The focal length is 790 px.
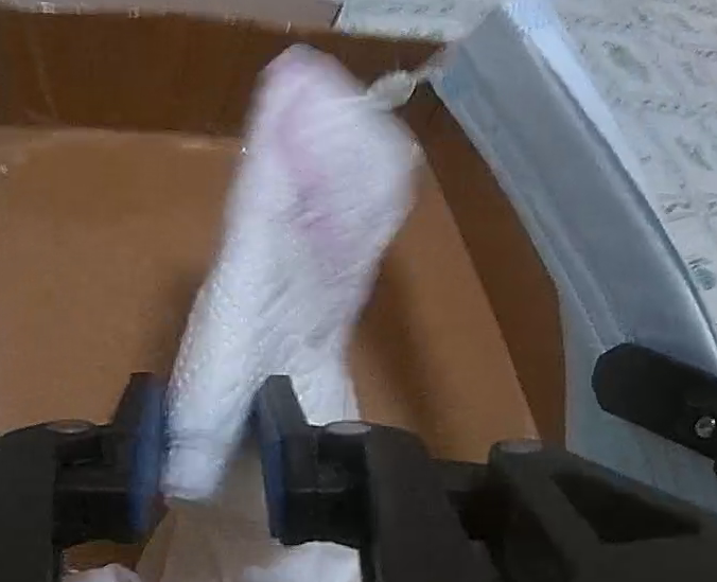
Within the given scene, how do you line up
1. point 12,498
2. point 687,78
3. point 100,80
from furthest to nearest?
point 687,78 → point 100,80 → point 12,498

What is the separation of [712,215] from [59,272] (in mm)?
415

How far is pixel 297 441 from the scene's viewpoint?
10.9 cm

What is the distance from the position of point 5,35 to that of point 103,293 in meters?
0.10

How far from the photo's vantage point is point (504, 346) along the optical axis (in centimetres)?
34.2

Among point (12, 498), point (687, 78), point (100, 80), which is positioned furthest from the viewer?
point (687, 78)

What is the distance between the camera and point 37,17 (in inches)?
10.10

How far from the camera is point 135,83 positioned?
0.986ft

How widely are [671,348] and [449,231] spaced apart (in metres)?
0.17

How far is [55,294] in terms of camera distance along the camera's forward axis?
26.6 cm

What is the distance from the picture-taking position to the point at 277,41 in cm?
30.9

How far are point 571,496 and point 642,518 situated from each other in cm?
1.0

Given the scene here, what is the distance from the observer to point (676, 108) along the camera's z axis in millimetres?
564

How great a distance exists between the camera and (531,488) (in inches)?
3.51

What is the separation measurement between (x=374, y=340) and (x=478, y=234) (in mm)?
79

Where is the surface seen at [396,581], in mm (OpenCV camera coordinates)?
(4, 27, 71)

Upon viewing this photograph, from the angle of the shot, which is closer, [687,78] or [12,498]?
[12,498]

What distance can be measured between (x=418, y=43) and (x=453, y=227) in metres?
0.09

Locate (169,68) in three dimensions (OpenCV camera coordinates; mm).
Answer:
(-75, -89, 300)

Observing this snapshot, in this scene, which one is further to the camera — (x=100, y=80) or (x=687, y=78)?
(x=687, y=78)

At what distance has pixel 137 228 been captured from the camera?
11.69 inches

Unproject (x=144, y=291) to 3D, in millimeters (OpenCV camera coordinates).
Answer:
(-78, 1, 283)
